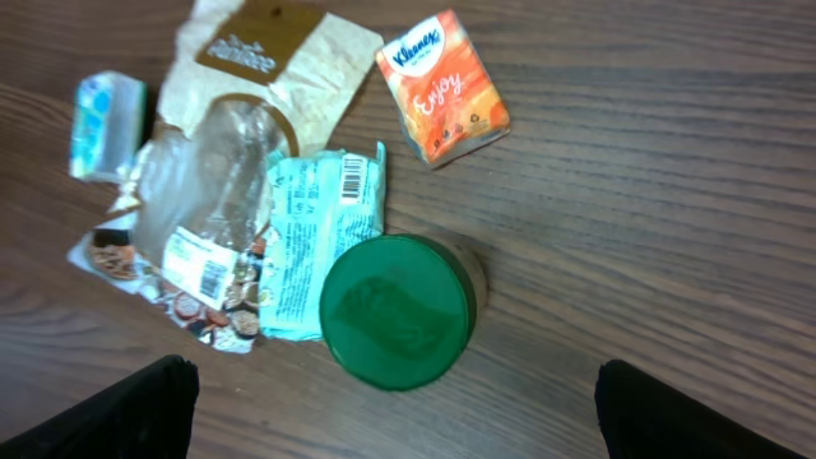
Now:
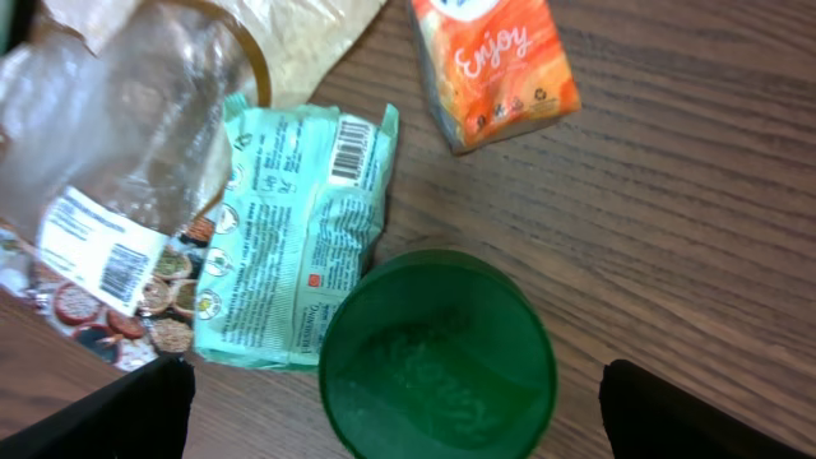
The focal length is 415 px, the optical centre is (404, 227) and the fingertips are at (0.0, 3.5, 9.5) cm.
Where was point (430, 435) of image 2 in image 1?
[392, 353]
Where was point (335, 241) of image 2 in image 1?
[348, 244]
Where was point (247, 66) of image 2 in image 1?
[280, 131]
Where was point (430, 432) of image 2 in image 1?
[392, 351]
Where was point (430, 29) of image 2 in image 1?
[394, 86]
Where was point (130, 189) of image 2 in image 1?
[213, 223]
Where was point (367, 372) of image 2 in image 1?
[349, 315]
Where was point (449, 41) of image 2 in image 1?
[408, 92]
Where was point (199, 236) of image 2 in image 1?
[258, 251]
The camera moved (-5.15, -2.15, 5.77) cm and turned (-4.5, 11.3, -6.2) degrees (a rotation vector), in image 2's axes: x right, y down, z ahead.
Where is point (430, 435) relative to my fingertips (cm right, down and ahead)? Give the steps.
Match in image 1: (392, 353)
Lens distortion: small
With the camera's turn undone = (392, 353) rotated by (4.5, -11.3, 6.2) degrees = (298, 315)
Parallax in x = 298 - 430 = -132 px
Pixels from centre = 298 - 404 = -106 px
Depth = (focal length * move right - pixels from centre * move ahead) / parallax = (415 * (-5.15) - (-106) * 5.77) / (-132) = (-2137.25 - (-611.62)) / (-132) = -1525.63 / (-132) = 11.6 cm
Right of the camera = (x - centre x) * depth / focal length = (430 - 404) * 11.6 / 415 = 0.7 cm
Down from the camera = (y - centre y) * depth / focal length = (435 - 227) * 11.6 / 415 = 5.8 cm
Offset = (right, down, depth) - fingertips = (0.7, 5.8, 11.6) - (0.0, 3.5, 9.5) = (0.7, 2.3, 2.1) cm
Between the fingers? no
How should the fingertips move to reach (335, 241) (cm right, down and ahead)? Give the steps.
Match in image 1: (348, 244)
Lens distortion: small
With the camera's turn undone = (348, 244) rotated by (4.5, -11.3, 6.2) degrees = (261, 200)
Parallax in x = 261 - 335 = -74 px
Pixels from centre = 261 - 404 = -143 px
Depth = (focal length * move right - pixels from centre * move ahead) / parallax = (415 * (-5.15) - (-143) * 5.77) / (-74) = (-2137.25 - (-825.11)) / (-74) = -1312.14 / (-74) = 17.7 cm
Right of the camera = (x - centre x) * depth / focal length = (335 - 404) * 17.7 / 415 = -2.9 cm
Down from the camera = (y - centre y) * depth / focal length = (241 - 227) * 17.7 / 415 = 0.6 cm
Offset = (right, down, depth) - fingertips = (-2.9, 0.6, 17.7) - (0.0, 3.5, 9.5) = (-2.9, -2.9, 8.2) cm
Between the fingers? no
